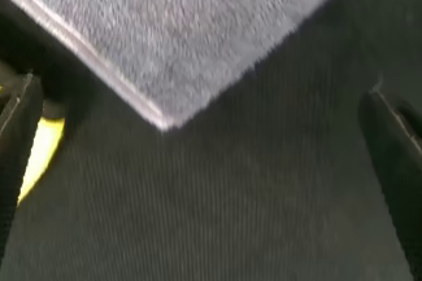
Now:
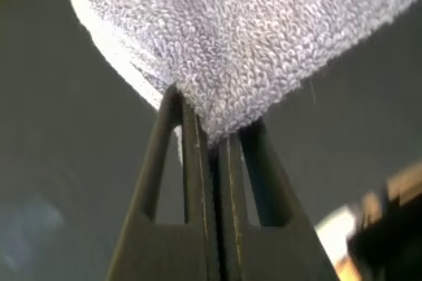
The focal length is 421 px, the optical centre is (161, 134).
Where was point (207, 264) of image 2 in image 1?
on the gripper
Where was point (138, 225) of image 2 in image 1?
on the gripper
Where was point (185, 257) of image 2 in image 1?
on the gripper
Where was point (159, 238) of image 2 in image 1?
on the gripper
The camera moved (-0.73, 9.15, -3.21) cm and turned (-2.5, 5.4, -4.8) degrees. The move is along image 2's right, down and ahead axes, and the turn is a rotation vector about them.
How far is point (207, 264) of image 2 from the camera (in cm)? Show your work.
Match in image 1: it moves with the camera, so can't triangulate
Depth by eye ≈ 7.9 cm
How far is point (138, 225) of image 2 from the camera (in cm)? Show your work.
Match in image 1: it moves with the camera, so can't triangulate
Depth by eye ≈ 8.4 cm
